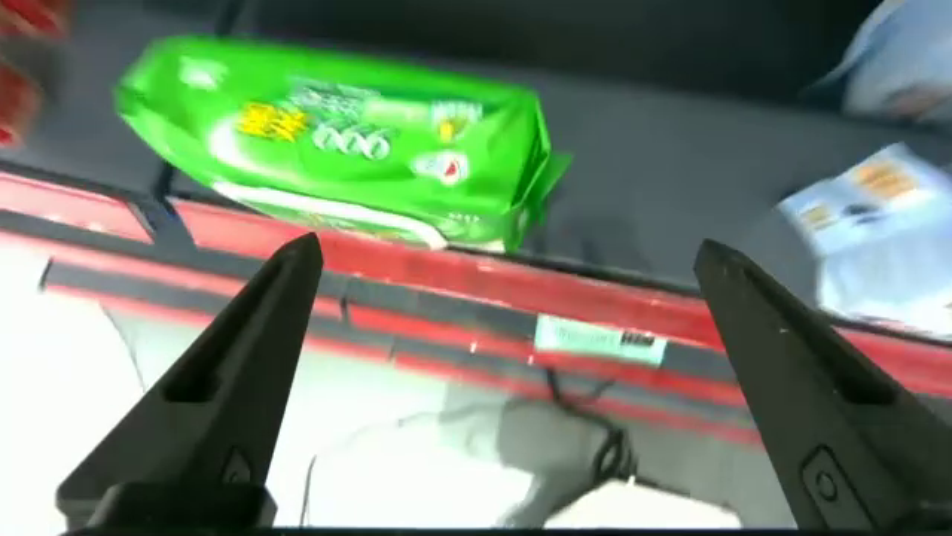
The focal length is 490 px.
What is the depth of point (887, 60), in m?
0.283
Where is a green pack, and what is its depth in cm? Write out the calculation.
Location: (365, 146)
Edges: (324, 227), (354, 57)
Apparent size = sqrt((354 - 324)^2 + (227 - 57)^2) = 173 px
True size ≈ 8.4 cm
Distance = focal length * true size / apparent size = 490 * 8.4 / 173 = 23.8 cm
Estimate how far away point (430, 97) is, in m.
0.224
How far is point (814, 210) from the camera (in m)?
0.286
